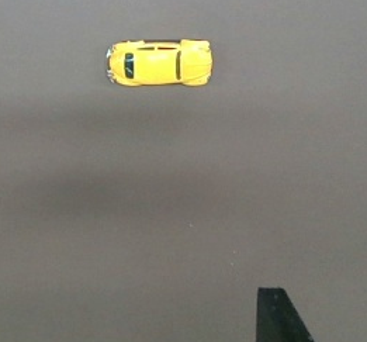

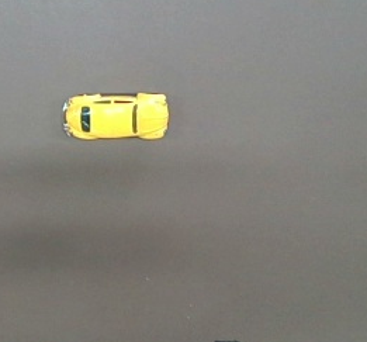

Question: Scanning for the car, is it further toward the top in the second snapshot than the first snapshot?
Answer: No

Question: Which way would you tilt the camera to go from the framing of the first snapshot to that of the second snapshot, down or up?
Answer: Up

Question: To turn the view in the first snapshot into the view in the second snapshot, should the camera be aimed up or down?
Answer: Up

